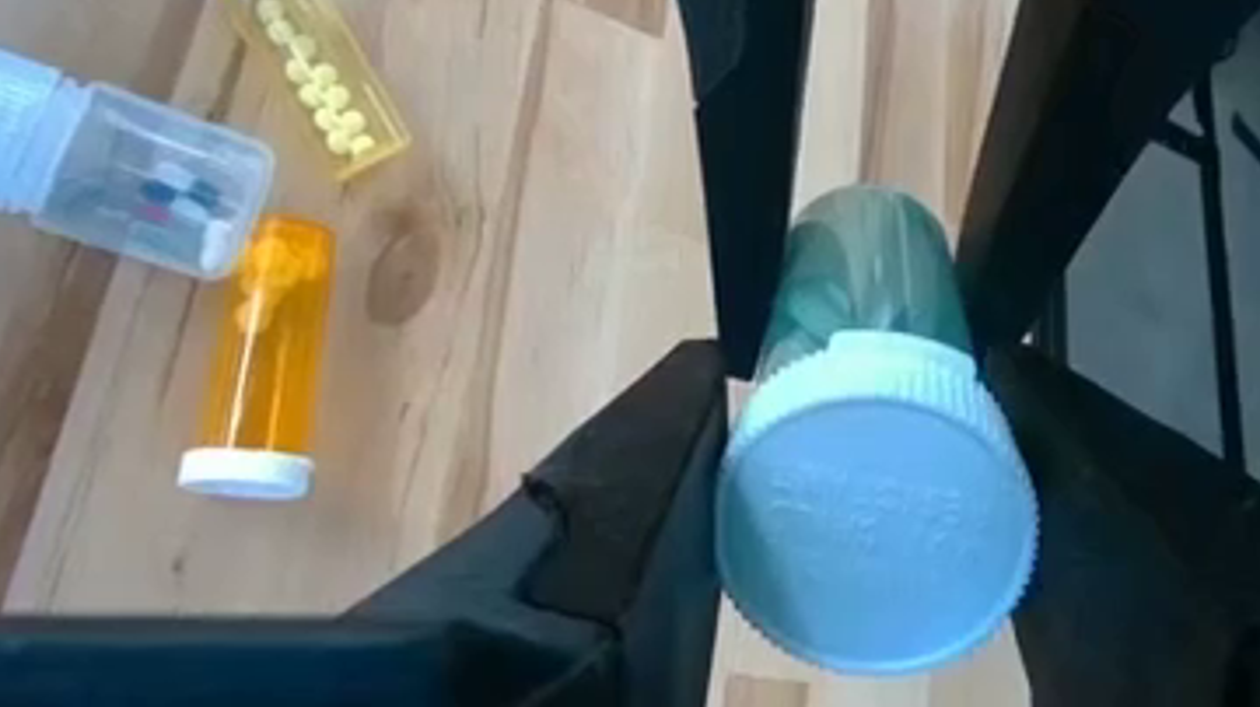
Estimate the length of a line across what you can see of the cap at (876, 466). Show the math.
True size ≈ 2.6 cm
Endpoints: (876, 334), (876, 673)
Size in the image = 673 - 334 = 339 px
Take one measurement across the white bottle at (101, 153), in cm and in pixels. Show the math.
True size ≈ 3.4 cm
Endpoints: (73, 236), (123, 91)
Size in the image = sqrt((123 - 73)^2 + (236 - 91)^2) = 153 px
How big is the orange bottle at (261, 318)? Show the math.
True size ≈ 6.4 cm
Endpoints: (243, 494), (272, 216)
Size in the image = sqrt((272 - 243)^2 + (494 - 216)^2) = 280 px
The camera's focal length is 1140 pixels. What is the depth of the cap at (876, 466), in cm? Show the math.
Distance from the camera = focal length * true size / size in the image = 1140 * 2.6 / 339 = 8.7 cm
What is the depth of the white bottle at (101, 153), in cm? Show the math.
Distance from the camera = focal length * true size / size in the image = 1140 * 3.4 / 153 = 25.3 cm
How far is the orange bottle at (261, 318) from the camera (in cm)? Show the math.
Distance from the camera = focal length * true size / size in the image = 1140 * 6.4 / 280 = 26.1 cm
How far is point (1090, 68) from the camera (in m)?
0.123
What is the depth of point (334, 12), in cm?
30.4
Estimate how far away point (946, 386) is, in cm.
8.7
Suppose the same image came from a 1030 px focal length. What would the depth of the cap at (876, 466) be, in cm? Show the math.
Distance from the camera = focal length * true size / size in the image = 1030 * 2.6 / 339 = 7.9 cm
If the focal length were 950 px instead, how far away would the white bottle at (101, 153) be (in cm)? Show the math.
Distance from the camera = focal length * true size / size in the image = 950 * 3.4 / 153 = 21.1 cm
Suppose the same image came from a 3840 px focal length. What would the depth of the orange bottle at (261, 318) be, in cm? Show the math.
Distance from the camera = focal length * true size / size in the image = 3840 * 6.4 / 280 = 87.8 cm
